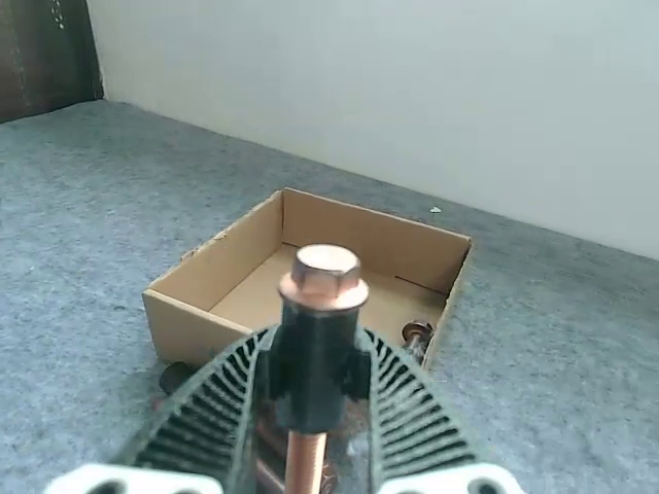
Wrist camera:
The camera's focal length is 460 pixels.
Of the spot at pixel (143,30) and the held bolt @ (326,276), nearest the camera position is the held bolt @ (326,276).
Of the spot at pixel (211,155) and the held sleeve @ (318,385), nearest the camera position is the held sleeve @ (318,385).
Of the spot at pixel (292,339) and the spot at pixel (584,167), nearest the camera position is the spot at pixel (292,339).
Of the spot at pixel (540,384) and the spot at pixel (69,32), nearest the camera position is the spot at pixel (540,384).
